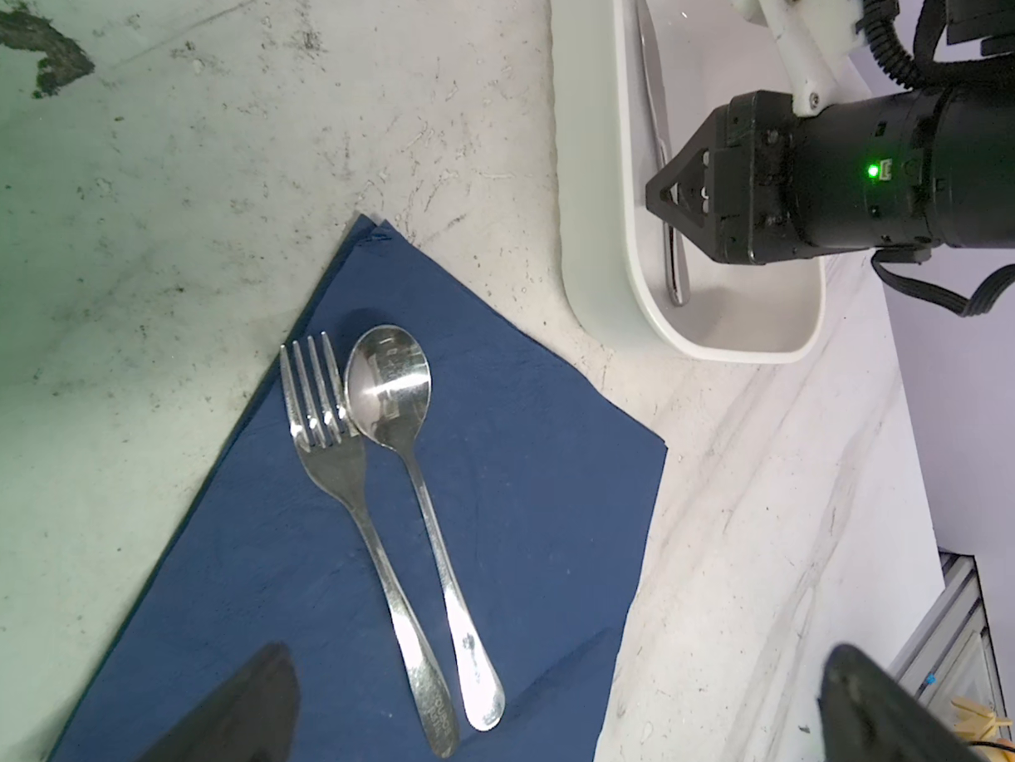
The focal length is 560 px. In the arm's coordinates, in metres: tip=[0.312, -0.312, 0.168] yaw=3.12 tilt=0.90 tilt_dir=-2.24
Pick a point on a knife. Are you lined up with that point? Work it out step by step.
Knife: pixel (649, 65)
Where the gripper would land if it went straight down: (323, 578)
Offset right in the picture ~ 0.169 m
Offset up in the picture ~ 0.272 m
Picture right, in the arm's axes = (cos(yaw), sin(yaw)) = (cos(3.12), sin(3.12)) = (-1.000, 0.022)
Picture up, in the arm's axes = (-sin(yaw), cos(yaw)) = (-0.022, -1.000)
Move = offset right * picture right + offset up * picture up = 0.169 * (-1.000, 0.022) + 0.272 * (-0.022, -1.000) = (-0.175, -0.268) m
New position = tip + move = (0.312, -0.312) + (-0.175, -0.268) = (0.137, -0.580) m
Length of the move = sqrt((-0.175)**2 + (-0.268)**2) = 0.320 m
Lined up (within 0.02 m)? 0.320 >= 0.02, so no
